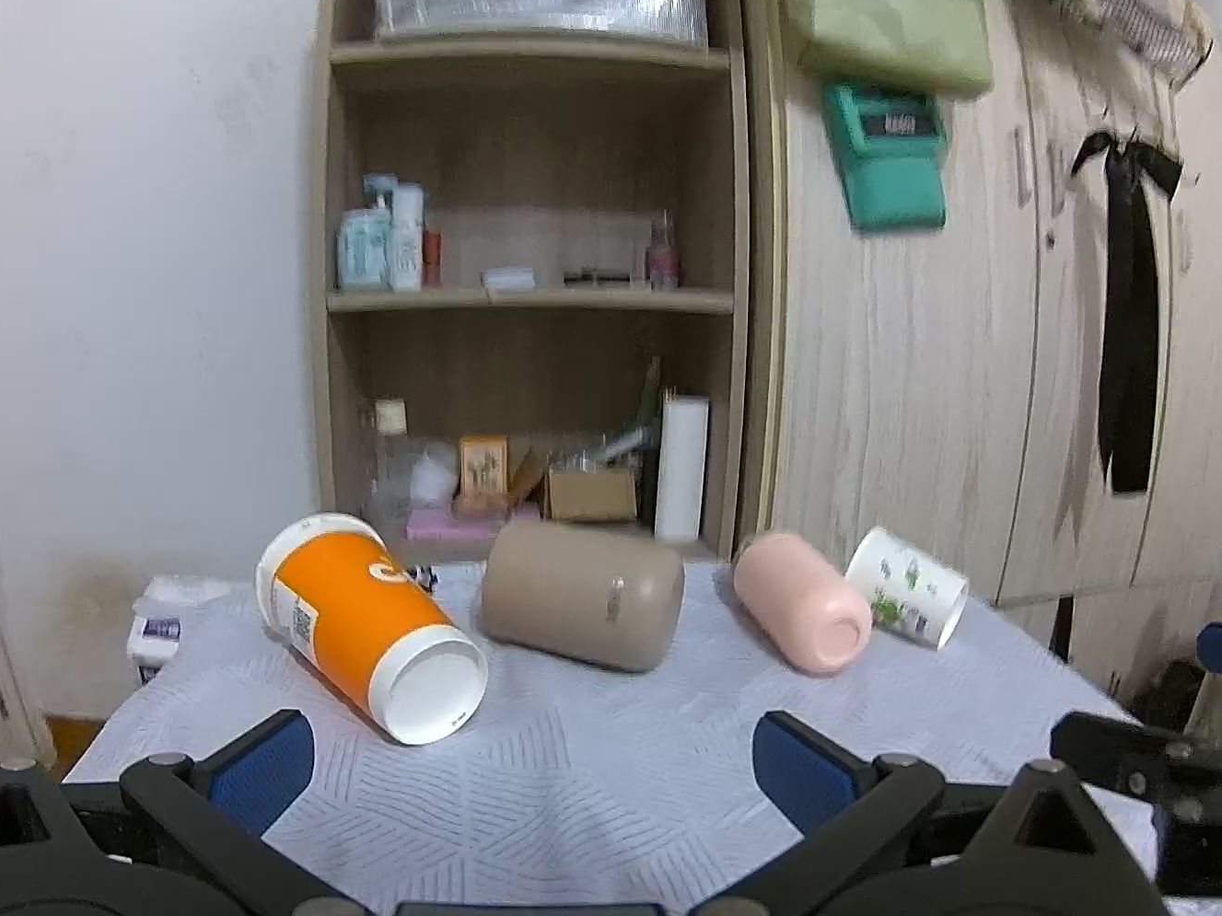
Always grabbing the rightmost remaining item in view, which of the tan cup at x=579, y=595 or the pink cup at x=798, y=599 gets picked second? The tan cup.
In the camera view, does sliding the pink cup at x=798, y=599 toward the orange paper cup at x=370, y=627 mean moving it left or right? Left.
